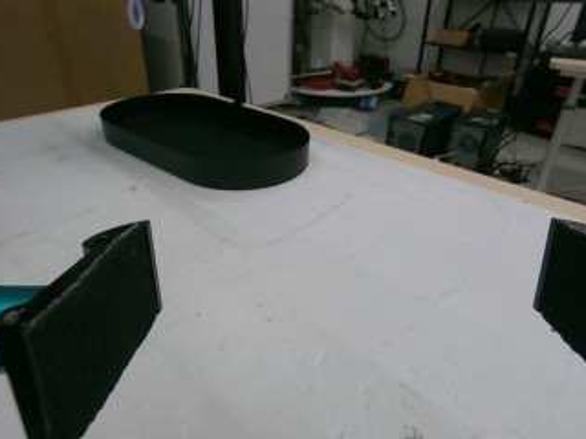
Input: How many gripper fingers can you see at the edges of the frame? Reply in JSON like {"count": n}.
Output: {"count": 2}
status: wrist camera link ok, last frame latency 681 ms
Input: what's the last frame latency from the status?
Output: 681 ms
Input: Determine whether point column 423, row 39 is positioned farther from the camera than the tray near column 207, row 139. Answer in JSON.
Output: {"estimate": true}
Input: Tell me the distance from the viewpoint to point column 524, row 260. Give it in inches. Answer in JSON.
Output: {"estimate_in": 11.7}
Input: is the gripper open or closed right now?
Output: The gripper is open.
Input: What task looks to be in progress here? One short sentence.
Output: No clear task is visible; the gripper is empty and facing a table with a black oval tray on it.
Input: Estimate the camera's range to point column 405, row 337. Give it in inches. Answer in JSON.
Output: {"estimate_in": 9.2}
